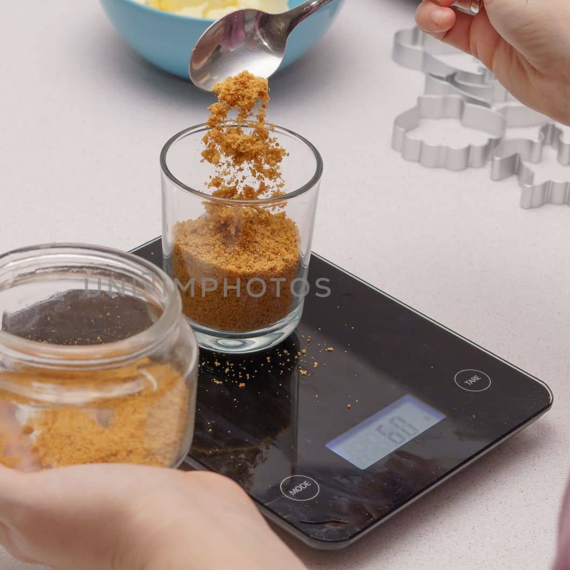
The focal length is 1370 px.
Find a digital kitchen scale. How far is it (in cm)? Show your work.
Pixel: (353, 410)
Opposite edges: (196, 430), (548, 389)
Size in pixels = sqrt((548 - 196)**2 + (430 - 389)**2) = 354 px
True size ~ 16.5 cm
Depth = focal length * true size / size in pixels = 1370 * 16.5 / 354 = 63.9 cm
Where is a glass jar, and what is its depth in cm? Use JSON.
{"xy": [71, 360], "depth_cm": 50.2}
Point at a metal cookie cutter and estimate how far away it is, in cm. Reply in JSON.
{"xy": [565, 156], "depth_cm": 86.4}
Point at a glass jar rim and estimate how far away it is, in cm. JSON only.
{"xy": [60, 350], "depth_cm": 49.9}
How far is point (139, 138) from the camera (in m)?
0.886
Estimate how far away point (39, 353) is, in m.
0.501
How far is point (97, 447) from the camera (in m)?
0.521
